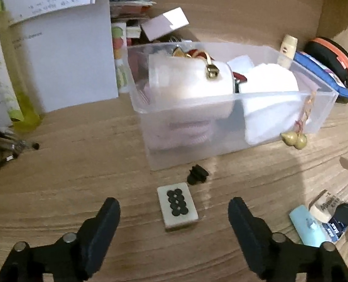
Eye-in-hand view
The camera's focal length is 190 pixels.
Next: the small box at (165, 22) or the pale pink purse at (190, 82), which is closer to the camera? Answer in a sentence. In the depth comparison of the small box at (165, 22) and the pale pink purse at (190, 82), the closer one is the pale pink purse.
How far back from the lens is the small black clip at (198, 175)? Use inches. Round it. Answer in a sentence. Seen from the camera, the small black clip at (198, 175) lies at a depth of 6 in.
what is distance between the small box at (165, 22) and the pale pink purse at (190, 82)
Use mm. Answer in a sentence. As the crow flies, the small box at (165, 22) to the pale pink purse at (190, 82) is 195 mm.
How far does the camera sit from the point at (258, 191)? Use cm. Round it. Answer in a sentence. Looking through the camera, the point at (258, 191) is about 16 cm away.
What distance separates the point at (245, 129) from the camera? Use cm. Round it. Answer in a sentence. The point at (245, 129) lies at roughly 17 cm from the camera.
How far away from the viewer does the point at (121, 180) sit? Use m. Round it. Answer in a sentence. In this image, the depth of the point at (121, 180) is roughly 0.16 m.
